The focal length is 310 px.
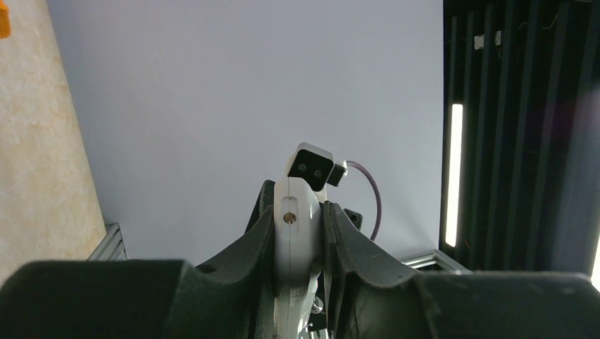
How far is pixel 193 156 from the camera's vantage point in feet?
2.473

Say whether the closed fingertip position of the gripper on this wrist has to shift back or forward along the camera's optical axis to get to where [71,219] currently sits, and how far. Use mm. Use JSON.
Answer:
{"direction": "forward", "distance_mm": 390}

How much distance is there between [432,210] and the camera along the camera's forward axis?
999 mm

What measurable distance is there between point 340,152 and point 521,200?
69.73 inches

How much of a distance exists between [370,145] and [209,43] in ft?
1.637

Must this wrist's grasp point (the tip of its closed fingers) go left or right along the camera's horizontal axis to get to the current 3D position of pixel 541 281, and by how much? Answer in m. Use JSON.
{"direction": "right", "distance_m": 0.027}

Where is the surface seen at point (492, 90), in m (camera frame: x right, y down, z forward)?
(1.317, -0.561, 2.133)

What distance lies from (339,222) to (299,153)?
212 mm

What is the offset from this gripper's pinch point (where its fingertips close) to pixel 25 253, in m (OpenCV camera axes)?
(-0.378, 0.094, 0.259)

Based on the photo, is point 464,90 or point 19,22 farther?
point 464,90

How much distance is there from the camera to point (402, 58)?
84.6 cm

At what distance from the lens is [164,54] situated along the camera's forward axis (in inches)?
27.03

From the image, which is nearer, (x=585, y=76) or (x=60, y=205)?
(x=60, y=205)

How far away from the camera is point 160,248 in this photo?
0.783 metres

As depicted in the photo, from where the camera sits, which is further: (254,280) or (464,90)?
(464,90)

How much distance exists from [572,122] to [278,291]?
218.4 centimetres

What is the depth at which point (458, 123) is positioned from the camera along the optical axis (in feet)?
8.430

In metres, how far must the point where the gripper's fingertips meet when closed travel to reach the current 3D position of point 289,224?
0.027

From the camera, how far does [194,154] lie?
0.753 meters

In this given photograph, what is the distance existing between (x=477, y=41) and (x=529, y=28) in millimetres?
475

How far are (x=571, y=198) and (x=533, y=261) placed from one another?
1.539ft

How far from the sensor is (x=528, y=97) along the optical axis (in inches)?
72.77

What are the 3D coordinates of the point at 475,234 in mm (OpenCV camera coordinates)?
(1358, 514, 2413)

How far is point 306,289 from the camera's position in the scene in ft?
0.409

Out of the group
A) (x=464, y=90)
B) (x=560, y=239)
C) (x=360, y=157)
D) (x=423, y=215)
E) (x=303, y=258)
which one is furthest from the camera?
(x=464, y=90)

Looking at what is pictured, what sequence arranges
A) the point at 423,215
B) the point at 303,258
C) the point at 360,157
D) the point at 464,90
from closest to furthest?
1. the point at 303,258
2. the point at 360,157
3. the point at 423,215
4. the point at 464,90

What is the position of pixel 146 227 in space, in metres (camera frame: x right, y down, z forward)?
(-0.398, 0.144, 0.762)
